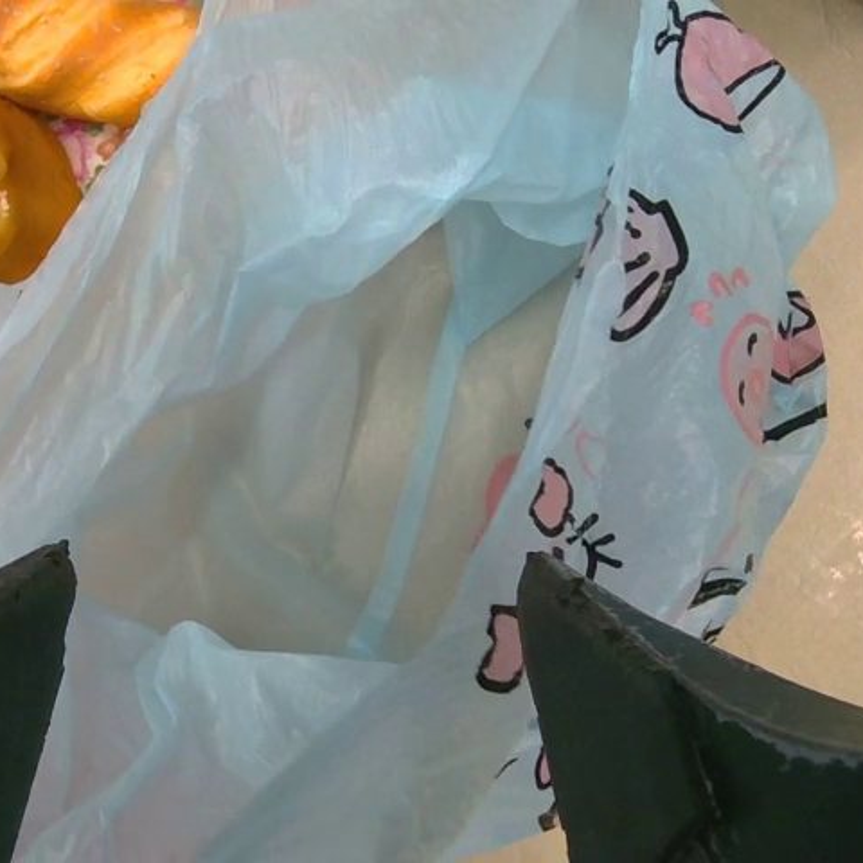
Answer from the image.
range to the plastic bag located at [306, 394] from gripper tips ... 228 mm
